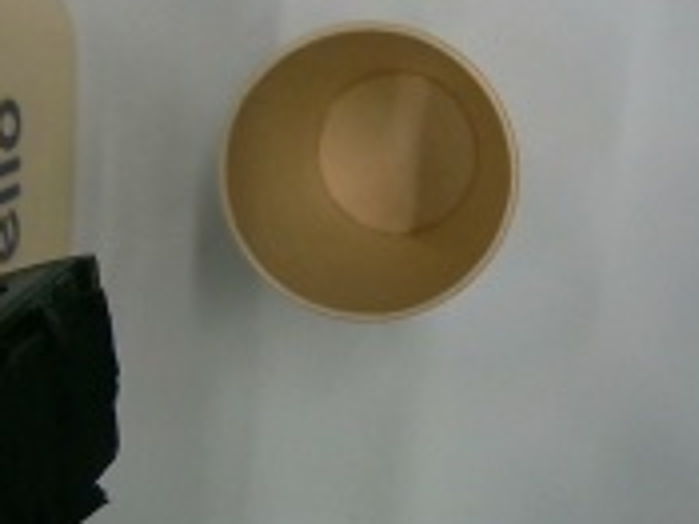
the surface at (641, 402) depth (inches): 11.7
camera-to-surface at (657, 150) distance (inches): 11.0
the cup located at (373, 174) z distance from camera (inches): 11.5
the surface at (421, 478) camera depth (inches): 12.4
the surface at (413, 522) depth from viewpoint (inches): 12.6
